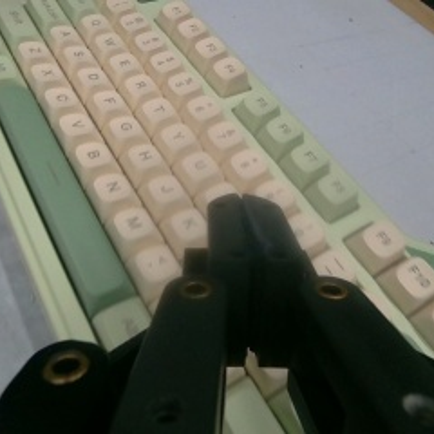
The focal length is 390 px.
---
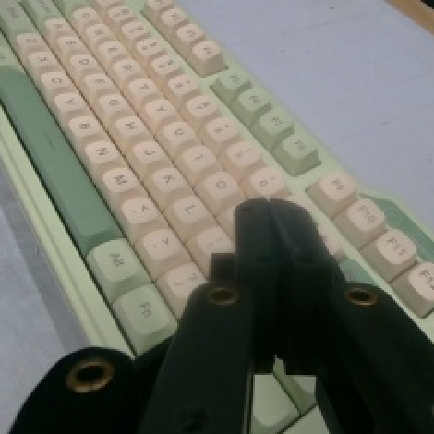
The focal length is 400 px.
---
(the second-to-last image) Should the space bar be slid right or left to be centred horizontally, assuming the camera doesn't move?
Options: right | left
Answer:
right
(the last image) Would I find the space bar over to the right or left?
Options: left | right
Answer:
left
